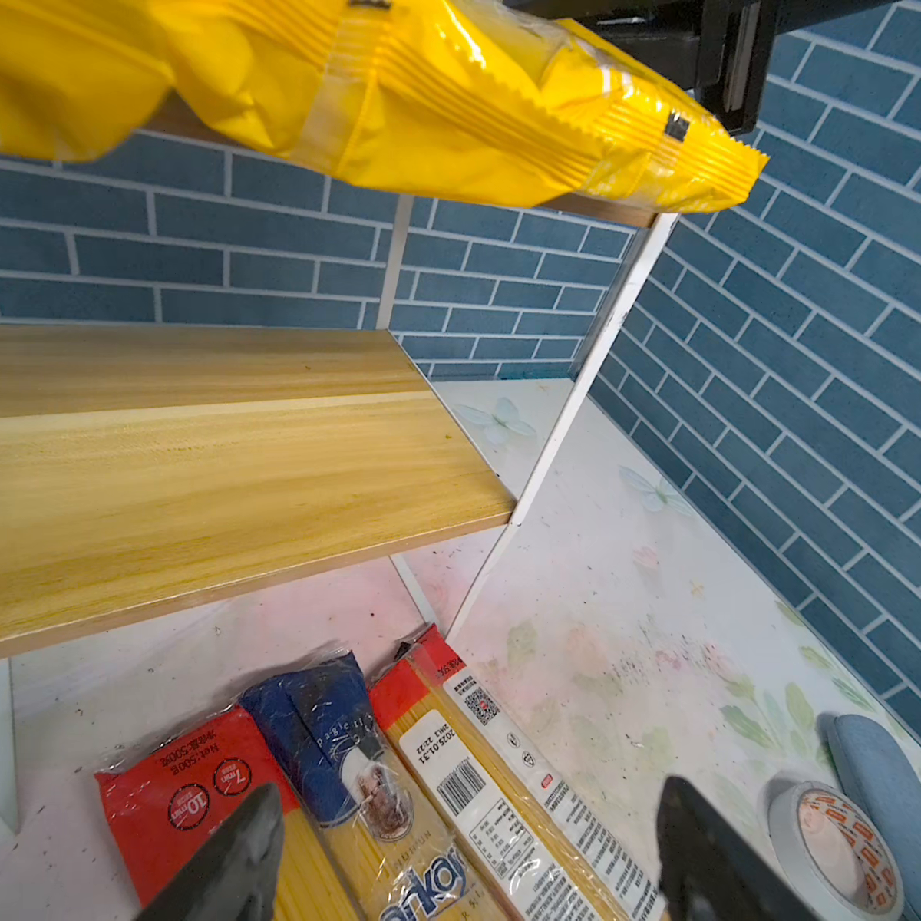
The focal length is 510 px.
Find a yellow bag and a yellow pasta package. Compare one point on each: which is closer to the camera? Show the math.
Yellow bag: pixel (463, 100), depth: about 11.5 cm
Yellow pasta package: pixel (565, 871), depth: about 31.9 cm
Comparison: 11.5 < 31.9
Answer: yellow bag
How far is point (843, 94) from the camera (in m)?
0.566
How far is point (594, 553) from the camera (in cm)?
57.0
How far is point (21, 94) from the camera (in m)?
0.084
